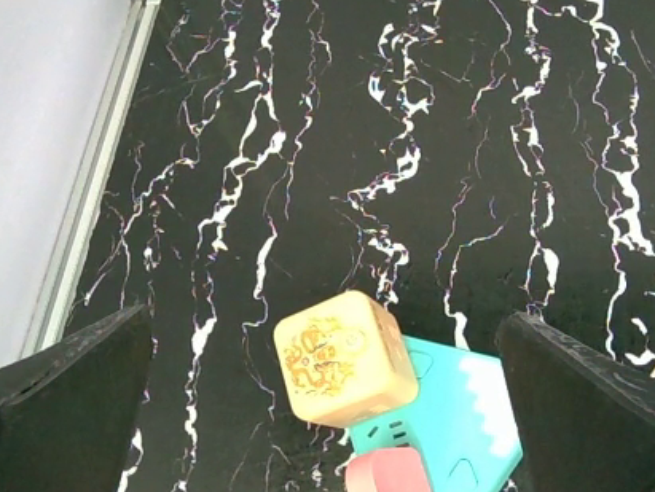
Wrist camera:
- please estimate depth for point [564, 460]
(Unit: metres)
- 0.110 metres
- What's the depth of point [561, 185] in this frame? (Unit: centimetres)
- 42.7 centimetres
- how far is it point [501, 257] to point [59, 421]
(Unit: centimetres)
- 35.6 centimetres
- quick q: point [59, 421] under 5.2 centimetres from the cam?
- No
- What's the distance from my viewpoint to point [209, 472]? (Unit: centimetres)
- 39.8 centimetres
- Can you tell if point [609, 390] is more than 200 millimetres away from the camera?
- No
